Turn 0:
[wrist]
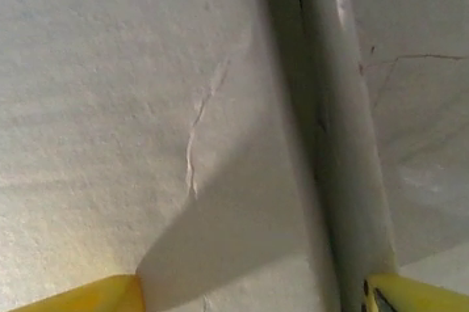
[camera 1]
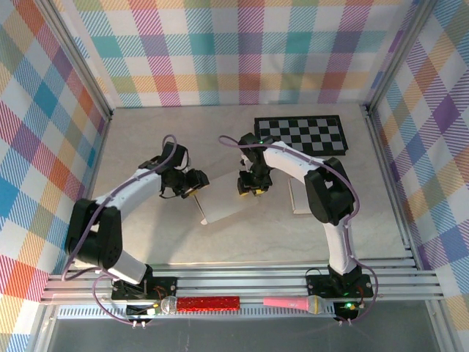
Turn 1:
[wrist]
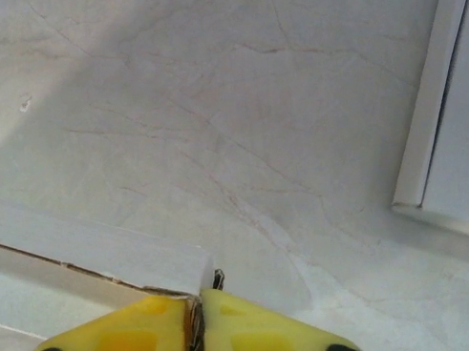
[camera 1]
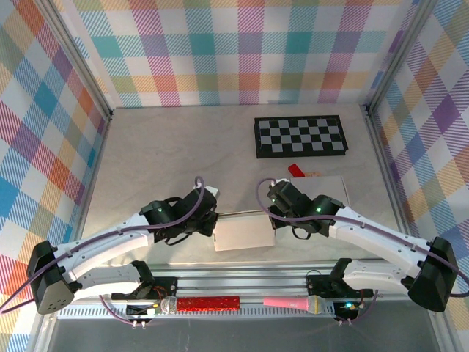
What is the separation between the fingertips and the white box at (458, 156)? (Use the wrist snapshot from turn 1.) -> The distance separating the white box at (458, 156) from the fingertips is 15.5 centimetres.
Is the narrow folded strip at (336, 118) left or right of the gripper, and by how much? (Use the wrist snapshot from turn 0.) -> The side-to-side move that centers the gripper on the narrow folded strip at (336, 118) is 1.6 centimetres right.
